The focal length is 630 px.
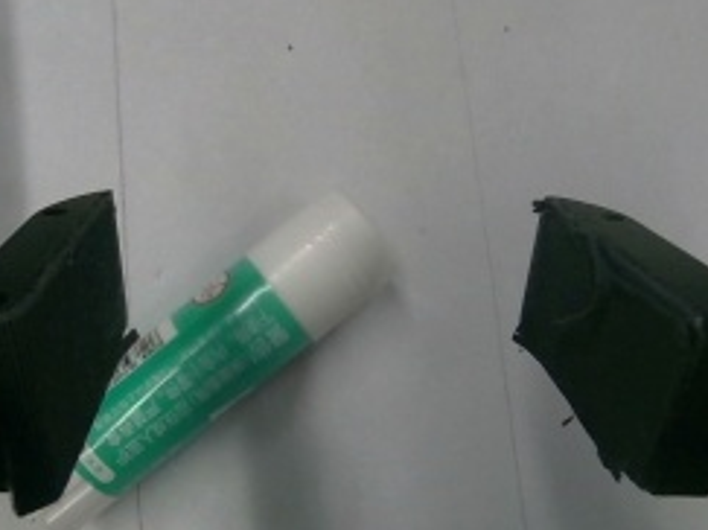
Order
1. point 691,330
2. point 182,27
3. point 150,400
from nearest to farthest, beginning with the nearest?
point 691,330 < point 150,400 < point 182,27

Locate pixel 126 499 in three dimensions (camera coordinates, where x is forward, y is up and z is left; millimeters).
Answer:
(148, -58, 56)

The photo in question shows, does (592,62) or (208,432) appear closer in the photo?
(208,432)

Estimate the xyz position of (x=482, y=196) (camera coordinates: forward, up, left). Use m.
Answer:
(0.165, 0.017, -0.032)

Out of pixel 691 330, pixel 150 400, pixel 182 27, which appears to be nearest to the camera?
pixel 691 330

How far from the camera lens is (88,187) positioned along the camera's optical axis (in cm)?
16.1

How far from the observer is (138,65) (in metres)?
0.17

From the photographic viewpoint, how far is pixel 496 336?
15.8 centimetres

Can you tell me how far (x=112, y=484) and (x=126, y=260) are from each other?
57mm

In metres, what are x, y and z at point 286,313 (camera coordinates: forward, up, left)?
(0.134, -0.010, 0.015)

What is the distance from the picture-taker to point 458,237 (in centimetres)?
16.2

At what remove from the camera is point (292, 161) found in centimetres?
16.4

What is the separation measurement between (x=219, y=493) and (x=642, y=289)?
10.8cm

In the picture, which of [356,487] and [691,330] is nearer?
[691,330]

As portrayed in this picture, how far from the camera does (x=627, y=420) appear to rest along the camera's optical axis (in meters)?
0.09

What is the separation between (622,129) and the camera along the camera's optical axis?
170mm

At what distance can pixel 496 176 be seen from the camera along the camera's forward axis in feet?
0.54

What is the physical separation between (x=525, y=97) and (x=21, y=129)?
5.25 inches

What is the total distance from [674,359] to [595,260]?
2.0 centimetres

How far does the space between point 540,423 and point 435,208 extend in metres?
0.06

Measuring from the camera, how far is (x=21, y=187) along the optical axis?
0.16 metres

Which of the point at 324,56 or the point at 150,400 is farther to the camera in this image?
the point at 324,56
